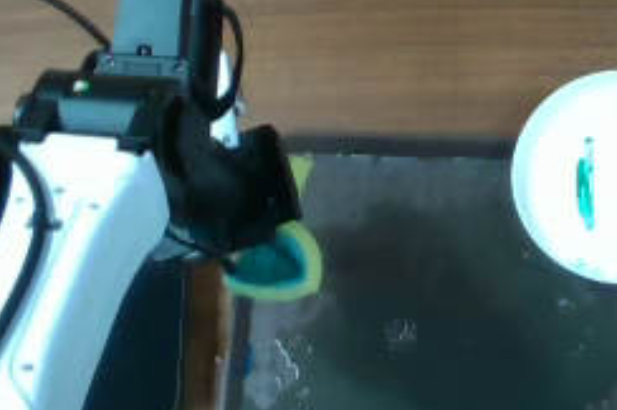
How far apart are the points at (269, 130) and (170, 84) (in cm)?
17.1
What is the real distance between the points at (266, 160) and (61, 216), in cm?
24.1
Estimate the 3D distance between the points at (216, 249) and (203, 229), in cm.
3.6
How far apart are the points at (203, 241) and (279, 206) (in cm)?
5.5
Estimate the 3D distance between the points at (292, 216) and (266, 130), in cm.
5.9
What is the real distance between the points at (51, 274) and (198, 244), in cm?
25.1
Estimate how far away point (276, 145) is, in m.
0.745
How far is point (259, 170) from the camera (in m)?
0.745
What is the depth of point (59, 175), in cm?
53.4
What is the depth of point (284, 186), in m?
0.742
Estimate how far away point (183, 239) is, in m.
0.749
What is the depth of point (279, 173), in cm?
74.3
